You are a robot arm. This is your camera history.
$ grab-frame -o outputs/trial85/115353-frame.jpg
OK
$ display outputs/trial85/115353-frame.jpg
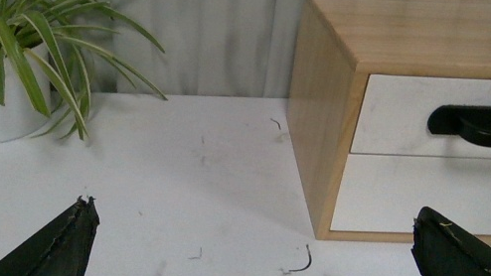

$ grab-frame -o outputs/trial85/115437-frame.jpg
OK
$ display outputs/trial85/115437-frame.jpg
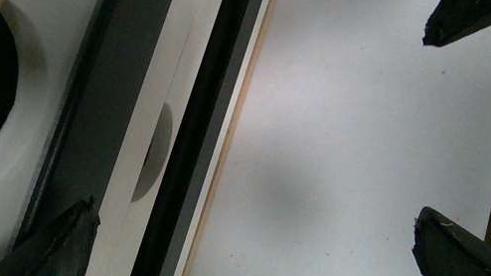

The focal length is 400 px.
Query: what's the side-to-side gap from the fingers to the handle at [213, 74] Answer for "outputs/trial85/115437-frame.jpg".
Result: 0.9 cm left
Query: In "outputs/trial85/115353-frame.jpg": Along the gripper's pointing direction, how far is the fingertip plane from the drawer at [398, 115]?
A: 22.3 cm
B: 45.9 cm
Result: A
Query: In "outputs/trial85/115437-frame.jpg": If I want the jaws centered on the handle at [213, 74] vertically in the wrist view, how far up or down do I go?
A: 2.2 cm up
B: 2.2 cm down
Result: A
